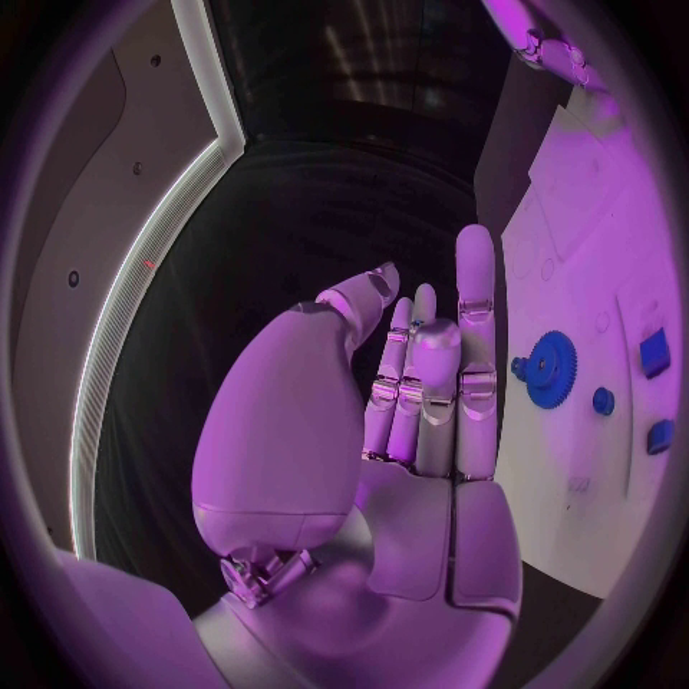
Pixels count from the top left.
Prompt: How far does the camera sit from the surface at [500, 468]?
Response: 183 mm

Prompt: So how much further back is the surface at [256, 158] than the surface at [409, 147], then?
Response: 189 mm

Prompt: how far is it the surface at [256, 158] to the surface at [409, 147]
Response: 1026 mm

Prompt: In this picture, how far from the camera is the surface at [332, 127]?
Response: 922 mm

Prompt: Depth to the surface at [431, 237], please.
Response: 764 mm

